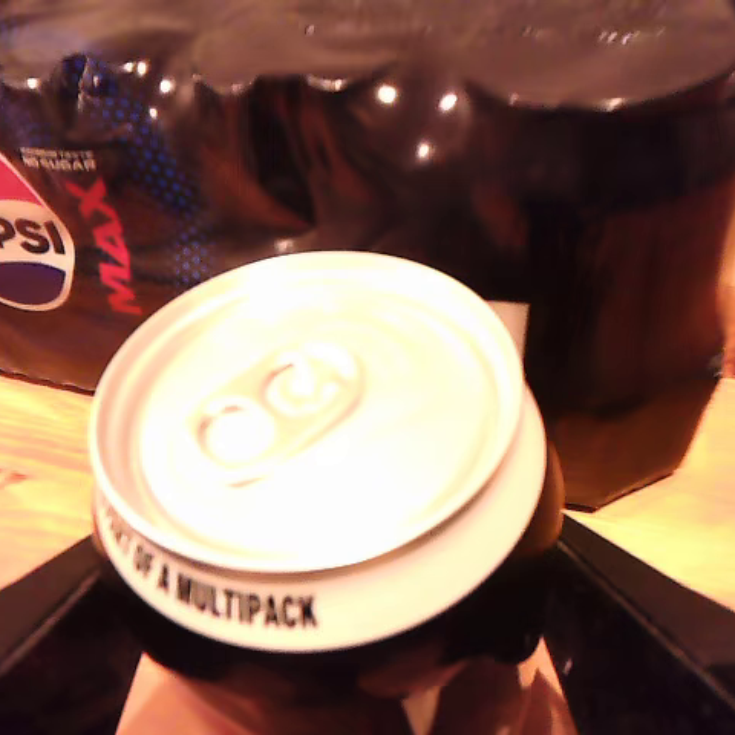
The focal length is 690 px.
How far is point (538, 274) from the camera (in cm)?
14.8
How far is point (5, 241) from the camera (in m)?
0.21
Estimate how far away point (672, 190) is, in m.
0.13
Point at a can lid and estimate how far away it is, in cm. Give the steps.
Location: (308, 412)
Edges: (96, 461), (519, 363)
Span in pixels = √((519 − 96)² + (461 − 363)²) = 434 px
Actual span ≈ 5.4 cm
Distance from the camera = focal length × actual span ÷ span in pixels = 690 × 5.4 ÷ 434 = 8.6 cm
